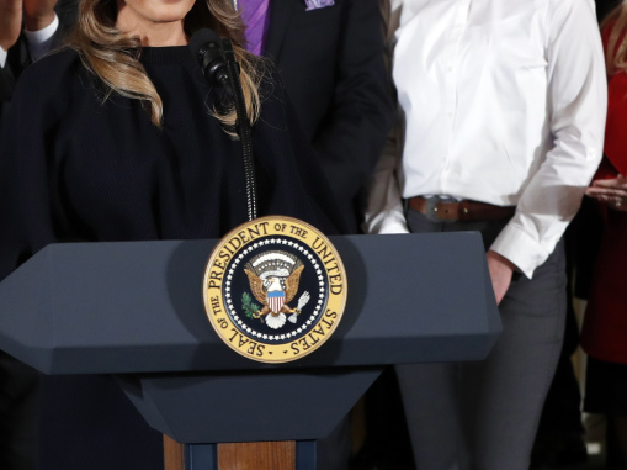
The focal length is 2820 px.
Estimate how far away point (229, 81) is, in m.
4.17
